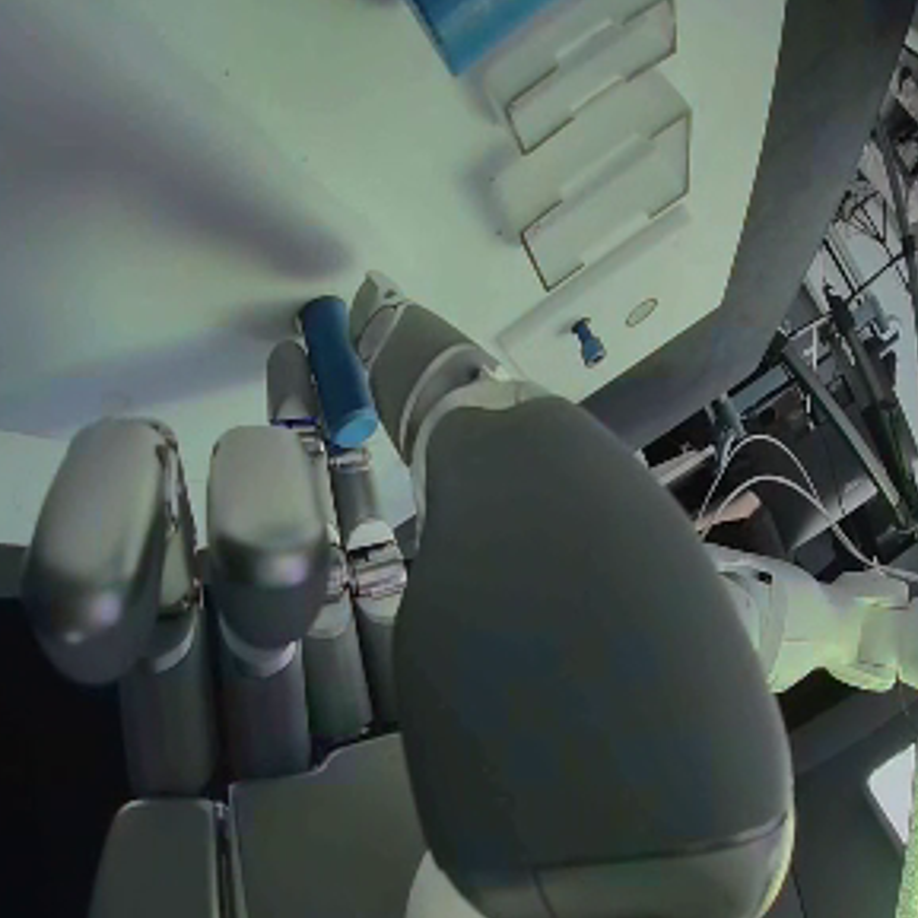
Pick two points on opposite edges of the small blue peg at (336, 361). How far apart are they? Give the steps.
True size: about 4.3 cm
Edges: (321, 297), (357, 448)
Size in pixels = sqrt((357 - 321)^2 + (448 - 297)^2) = 155 px
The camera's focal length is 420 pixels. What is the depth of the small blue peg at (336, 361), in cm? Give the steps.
Depth = focal length * true size / size in pixels = 420 * 4.3 / 155 = 11.7 cm
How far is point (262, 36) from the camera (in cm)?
6.8
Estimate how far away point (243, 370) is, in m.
0.153
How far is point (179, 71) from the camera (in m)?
0.065
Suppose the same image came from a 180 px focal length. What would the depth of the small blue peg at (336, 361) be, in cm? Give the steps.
Depth = focal length * true size / size in pixels = 180 * 4.3 / 155 = 5.0 cm
